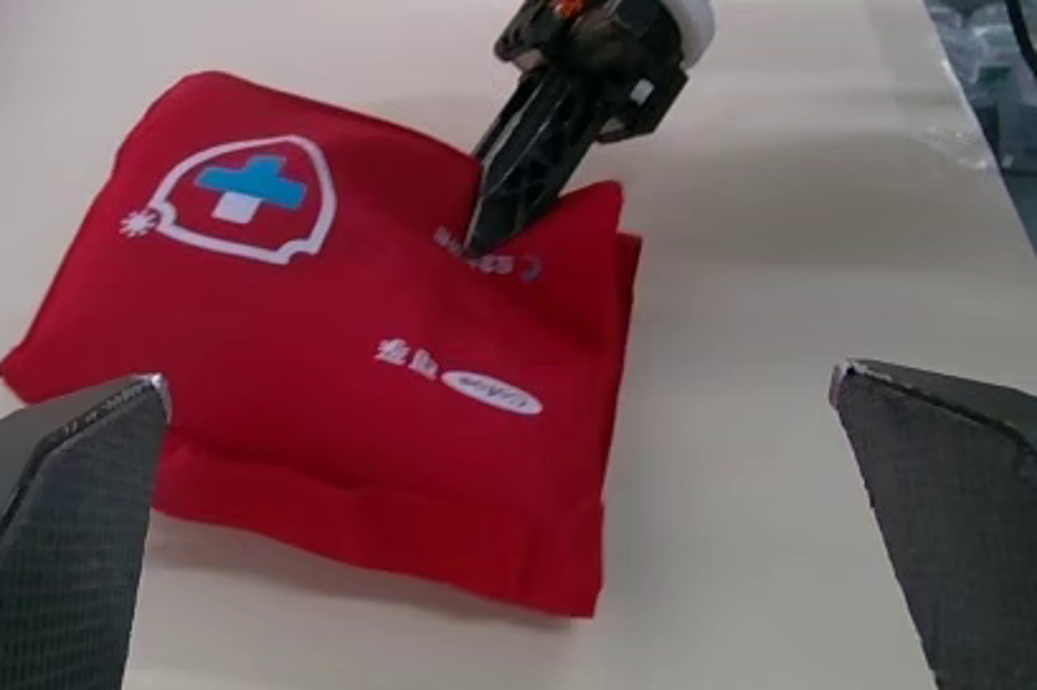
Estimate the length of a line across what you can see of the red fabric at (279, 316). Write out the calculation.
Actual span ≈ 18.0 cm
Endpoints: (66, 257), (611, 410)
Apparent span = √((611 − 66)² + (410 − 257)²) = 566 px
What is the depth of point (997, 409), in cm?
7.8
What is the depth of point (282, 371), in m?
0.288
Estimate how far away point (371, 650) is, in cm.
27.1
